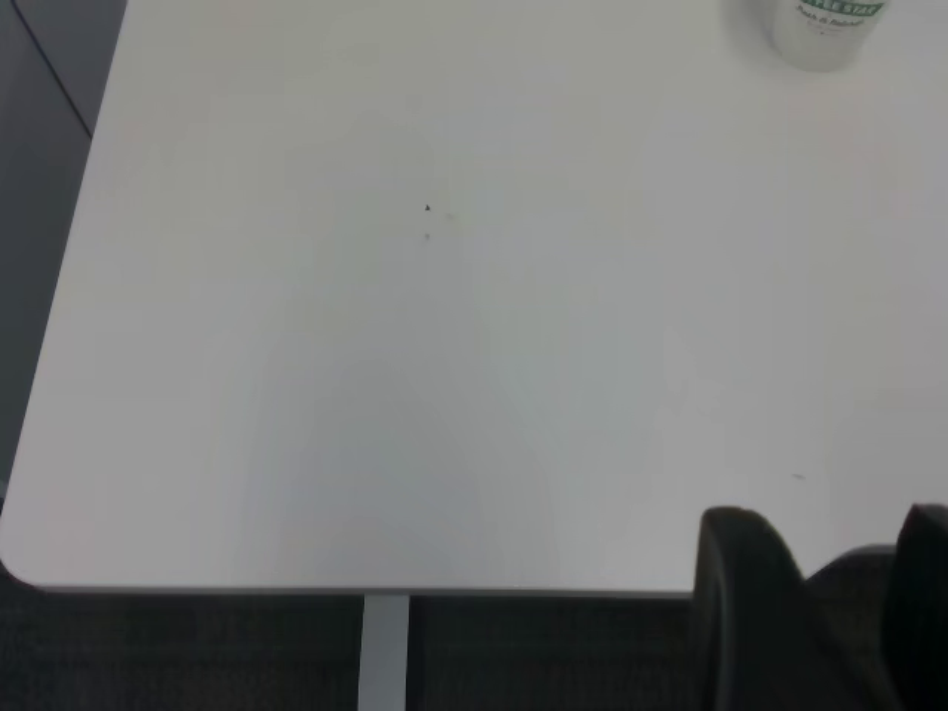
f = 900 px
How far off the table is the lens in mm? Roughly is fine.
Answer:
479 mm
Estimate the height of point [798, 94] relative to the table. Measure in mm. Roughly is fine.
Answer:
0 mm
